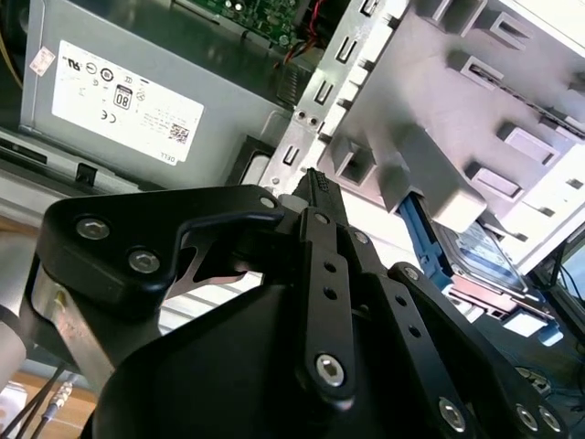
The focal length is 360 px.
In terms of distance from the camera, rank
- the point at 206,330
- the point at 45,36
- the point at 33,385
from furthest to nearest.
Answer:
the point at 33,385 > the point at 45,36 > the point at 206,330

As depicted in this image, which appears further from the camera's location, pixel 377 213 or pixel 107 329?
pixel 377 213

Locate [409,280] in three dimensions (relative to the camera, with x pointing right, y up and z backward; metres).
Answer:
(0.038, -0.020, -0.116)

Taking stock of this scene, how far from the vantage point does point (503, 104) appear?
0.337 m

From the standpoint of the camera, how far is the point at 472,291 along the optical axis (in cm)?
26.7

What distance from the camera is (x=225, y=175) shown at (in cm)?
21.9

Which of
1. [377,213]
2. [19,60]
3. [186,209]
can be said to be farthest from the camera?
[377,213]

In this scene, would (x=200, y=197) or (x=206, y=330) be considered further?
(x=200, y=197)

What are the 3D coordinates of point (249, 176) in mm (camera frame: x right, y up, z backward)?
(-24, 23, -207)

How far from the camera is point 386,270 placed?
12.2 cm

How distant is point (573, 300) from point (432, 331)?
1331mm

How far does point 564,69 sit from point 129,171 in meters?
0.370

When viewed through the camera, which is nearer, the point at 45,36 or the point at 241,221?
the point at 241,221

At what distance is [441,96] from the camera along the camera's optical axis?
337 mm

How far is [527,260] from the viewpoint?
44.2 cm

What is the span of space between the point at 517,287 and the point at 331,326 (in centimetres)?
27.4

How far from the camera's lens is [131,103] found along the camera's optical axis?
0.198m

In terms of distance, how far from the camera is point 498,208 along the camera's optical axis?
0.395 m

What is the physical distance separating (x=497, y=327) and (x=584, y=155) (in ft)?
5.021

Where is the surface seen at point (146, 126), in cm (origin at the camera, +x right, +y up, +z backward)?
(-8.2, 5.1, -20.5)

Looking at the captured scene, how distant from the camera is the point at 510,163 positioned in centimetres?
36.5

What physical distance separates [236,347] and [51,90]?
0.198 m

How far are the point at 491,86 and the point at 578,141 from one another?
0.105 m
